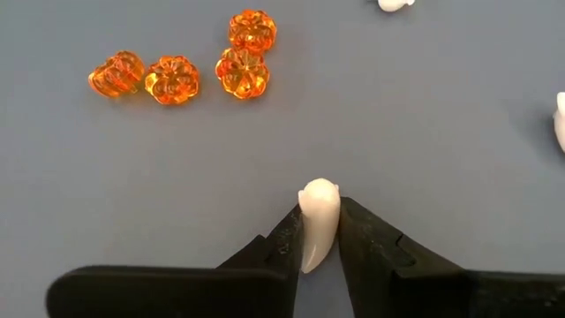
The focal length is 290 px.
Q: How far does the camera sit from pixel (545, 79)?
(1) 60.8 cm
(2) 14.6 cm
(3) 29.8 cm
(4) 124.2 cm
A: 2
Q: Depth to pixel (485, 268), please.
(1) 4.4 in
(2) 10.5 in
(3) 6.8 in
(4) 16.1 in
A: 1
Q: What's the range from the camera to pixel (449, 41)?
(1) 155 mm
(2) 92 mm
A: 1
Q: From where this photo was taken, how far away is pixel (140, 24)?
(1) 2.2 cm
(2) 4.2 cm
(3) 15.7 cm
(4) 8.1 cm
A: 3
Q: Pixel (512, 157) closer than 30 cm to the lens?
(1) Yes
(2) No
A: 1
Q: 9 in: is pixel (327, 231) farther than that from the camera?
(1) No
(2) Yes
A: 1
